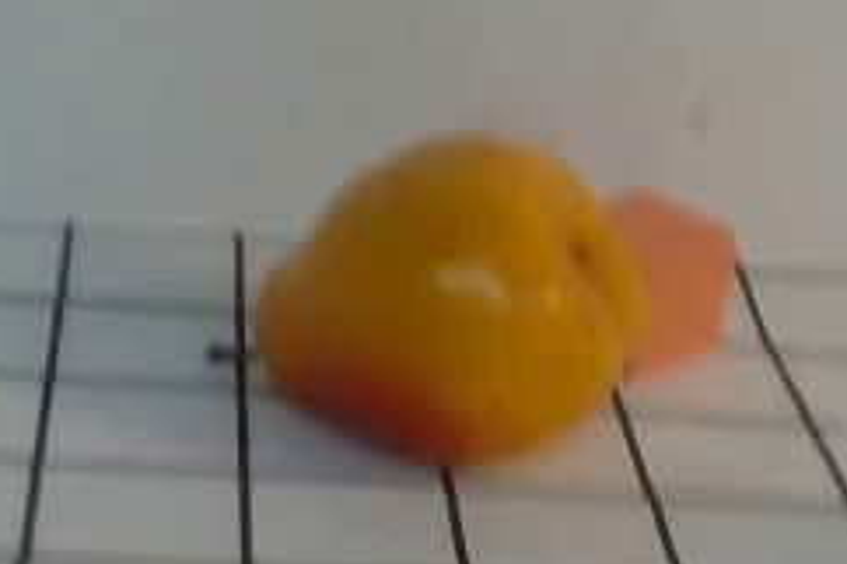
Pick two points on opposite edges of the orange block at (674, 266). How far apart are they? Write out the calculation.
Real span ≈ 4.3 cm
Edge pixels: (666, 199), (687, 359)
Apparent span = √((687 - 666)² + (359 - 199)²) = 161 px
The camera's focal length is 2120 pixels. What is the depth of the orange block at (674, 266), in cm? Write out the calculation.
Depth = focal length · real span / apparent span = 2120 · 4.3 / 161 = 56.6 cm
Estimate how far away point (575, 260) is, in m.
0.497
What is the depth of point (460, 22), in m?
0.599
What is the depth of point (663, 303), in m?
0.557
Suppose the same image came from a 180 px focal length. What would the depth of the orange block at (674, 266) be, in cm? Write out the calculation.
Depth = focal length · real span / apparent span = 180 · 4.3 / 161 = 4.8 cm
